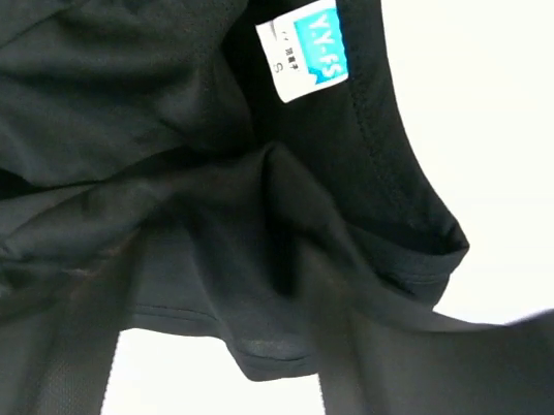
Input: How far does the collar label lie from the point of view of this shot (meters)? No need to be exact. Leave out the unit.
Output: 0.13
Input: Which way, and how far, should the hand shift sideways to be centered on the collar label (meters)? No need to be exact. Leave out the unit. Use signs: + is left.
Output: -0.03
